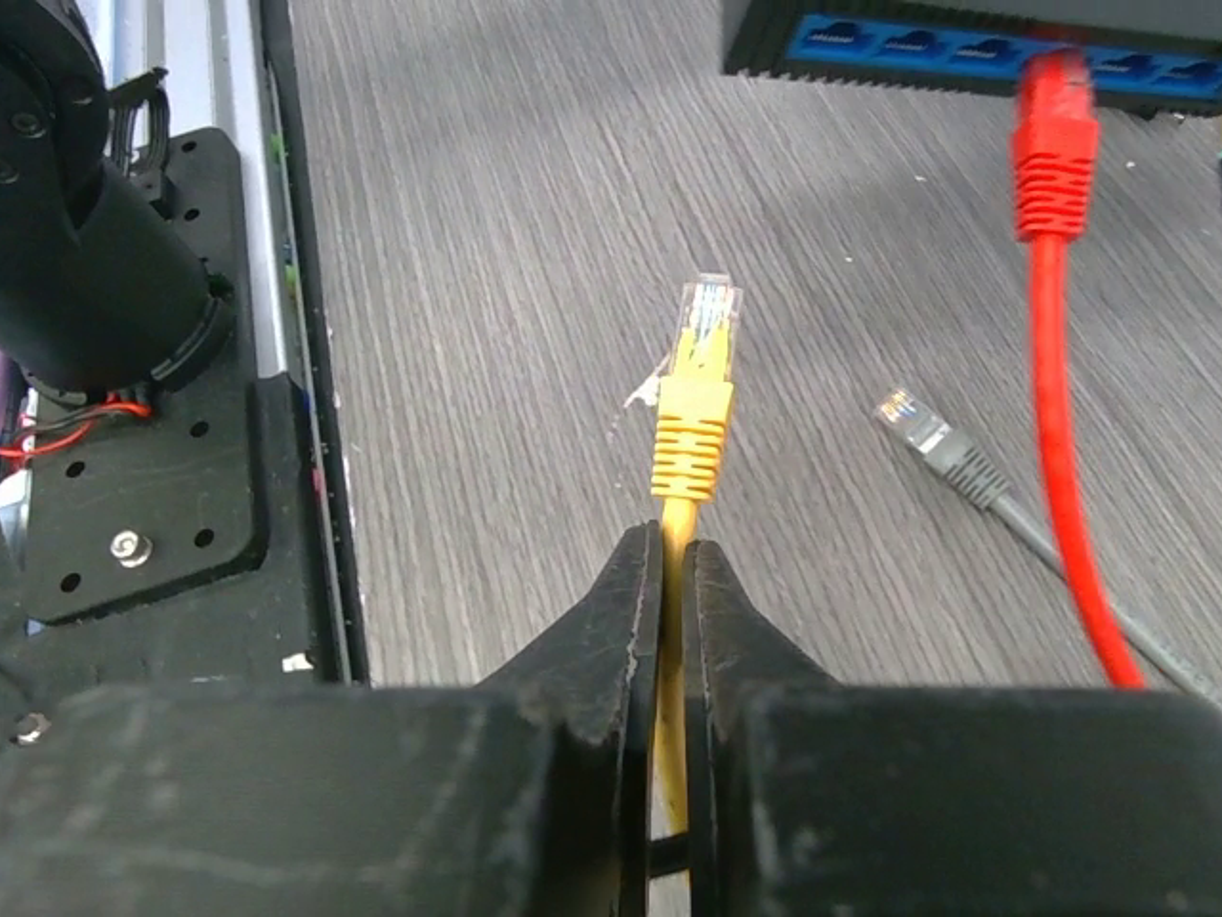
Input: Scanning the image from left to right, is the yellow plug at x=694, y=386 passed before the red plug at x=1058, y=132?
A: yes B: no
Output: A
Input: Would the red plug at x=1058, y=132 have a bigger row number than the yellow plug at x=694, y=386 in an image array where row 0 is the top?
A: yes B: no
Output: B
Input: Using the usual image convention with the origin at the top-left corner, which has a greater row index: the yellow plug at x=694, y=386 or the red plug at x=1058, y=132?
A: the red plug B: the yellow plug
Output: B
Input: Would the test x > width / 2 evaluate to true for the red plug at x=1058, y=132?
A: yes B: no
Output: A
